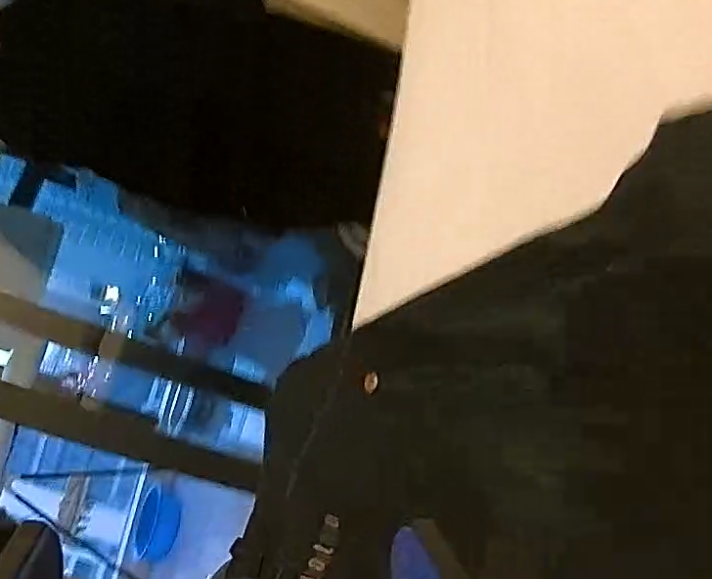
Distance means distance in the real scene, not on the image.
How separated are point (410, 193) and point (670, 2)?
0.722 ft

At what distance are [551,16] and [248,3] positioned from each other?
1.086m

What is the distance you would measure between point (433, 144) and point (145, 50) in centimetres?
87.8

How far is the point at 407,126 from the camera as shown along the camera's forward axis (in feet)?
1.489

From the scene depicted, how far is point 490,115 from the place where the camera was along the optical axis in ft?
1.137

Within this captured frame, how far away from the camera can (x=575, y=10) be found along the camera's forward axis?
298 mm

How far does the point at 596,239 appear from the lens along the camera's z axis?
214 mm

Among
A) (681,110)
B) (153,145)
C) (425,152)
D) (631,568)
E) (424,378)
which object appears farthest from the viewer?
(153,145)

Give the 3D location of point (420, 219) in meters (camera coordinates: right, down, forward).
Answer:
(0.041, -0.044, 0.379)

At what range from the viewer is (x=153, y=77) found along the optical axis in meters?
1.040

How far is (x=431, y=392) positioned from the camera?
0.270 m

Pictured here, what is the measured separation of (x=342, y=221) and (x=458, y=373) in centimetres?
99.3

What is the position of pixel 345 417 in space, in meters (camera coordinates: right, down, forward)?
(-0.005, 0.069, 0.323)

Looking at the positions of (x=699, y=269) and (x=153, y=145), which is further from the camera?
(x=153, y=145)

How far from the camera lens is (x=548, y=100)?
297 millimetres

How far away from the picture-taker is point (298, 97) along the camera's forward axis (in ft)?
3.775

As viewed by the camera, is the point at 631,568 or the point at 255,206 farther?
the point at 255,206

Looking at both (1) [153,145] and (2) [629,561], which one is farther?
(1) [153,145]

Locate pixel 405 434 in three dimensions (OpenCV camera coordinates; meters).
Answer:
(0.024, 0.066, 0.273)

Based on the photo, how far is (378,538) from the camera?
0.256 metres

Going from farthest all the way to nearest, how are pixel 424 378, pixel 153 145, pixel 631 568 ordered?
pixel 153 145 > pixel 424 378 > pixel 631 568

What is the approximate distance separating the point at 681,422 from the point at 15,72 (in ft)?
3.945

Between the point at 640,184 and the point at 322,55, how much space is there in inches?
46.09
